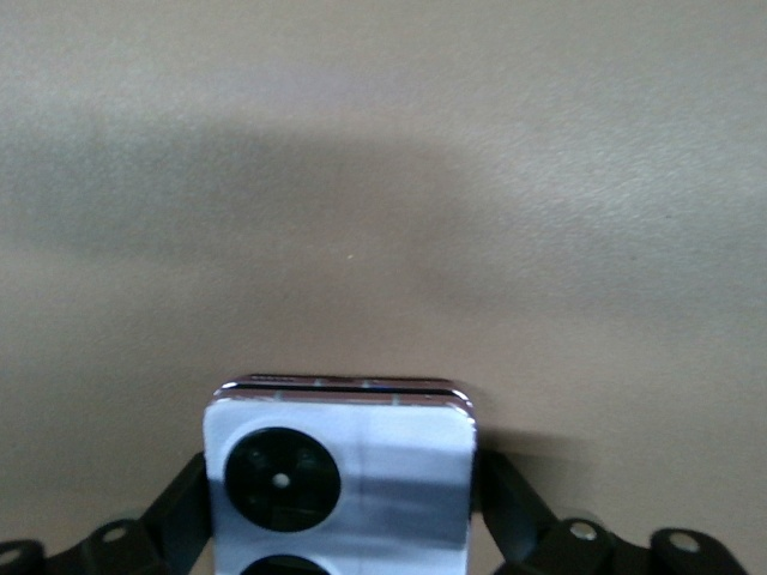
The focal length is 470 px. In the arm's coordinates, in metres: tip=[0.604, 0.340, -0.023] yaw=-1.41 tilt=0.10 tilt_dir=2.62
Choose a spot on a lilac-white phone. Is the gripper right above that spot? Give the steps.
Lilac-white phone: pixel (360, 479)
Where the gripper would land: (355, 458)
Offset right in the image ≈ 0.007 m
Offset up in the image ≈ 0.015 m (as if seen from straight overhead; perspective puts the point's pixel below the landing spot)
Image right, in the arm's axes = (cos(yaw), sin(yaw)) = (cos(-1.41), sin(-1.41)) = (0.160, -0.987)
Image up, in the arm's axes = (-sin(yaw), cos(yaw)) = (0.987, 0.160)
Move = offset right * image right + offset up * image up = 0.007 * (0.160, -0.987) + 0.015 * (0.987, 0.160) = (0.016, -0.005) m
New position = tip + move = (0.604, 0.340) + (0.016, -0.005) = (0.620, 0.335) m
Distance to move = sqrt(0.016^2 + (-0.005)^2) = 0.017 m
Lined up (within 0.02 m)? 0.017 < 0.02, so yes
